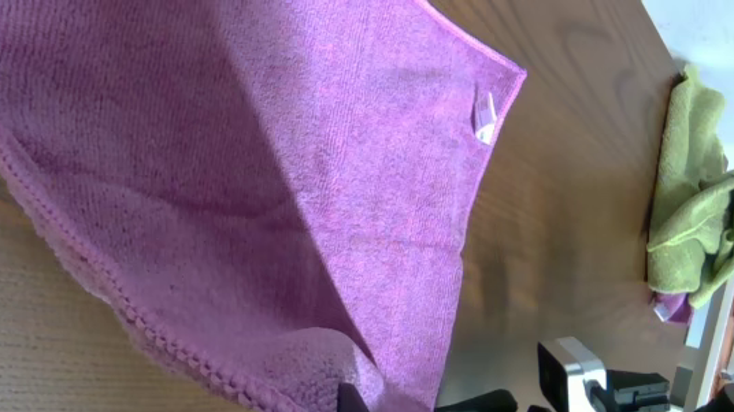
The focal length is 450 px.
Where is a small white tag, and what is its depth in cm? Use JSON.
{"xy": [485, 108], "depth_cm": 30.7}
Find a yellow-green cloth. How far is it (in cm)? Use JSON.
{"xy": [704, 216], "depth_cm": 53.1}
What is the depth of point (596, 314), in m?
0.520
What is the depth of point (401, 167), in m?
0.269
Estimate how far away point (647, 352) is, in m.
0.679
